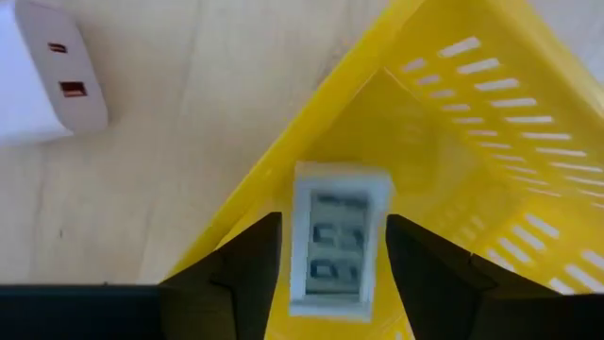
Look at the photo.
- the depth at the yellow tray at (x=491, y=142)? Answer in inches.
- I'd say 4.2 inches.
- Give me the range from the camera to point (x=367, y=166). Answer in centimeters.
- 12.1 centimeters or so.
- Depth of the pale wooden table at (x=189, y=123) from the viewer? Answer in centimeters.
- Approximately 12.0 centimeters.
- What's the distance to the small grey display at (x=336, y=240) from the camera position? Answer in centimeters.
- The small grey display at (x=336, y=240) sits about 10.1 centimeters away.
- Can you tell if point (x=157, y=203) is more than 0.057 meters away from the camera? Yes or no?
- Yes.
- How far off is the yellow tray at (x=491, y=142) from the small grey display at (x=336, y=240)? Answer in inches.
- 2.6 inches
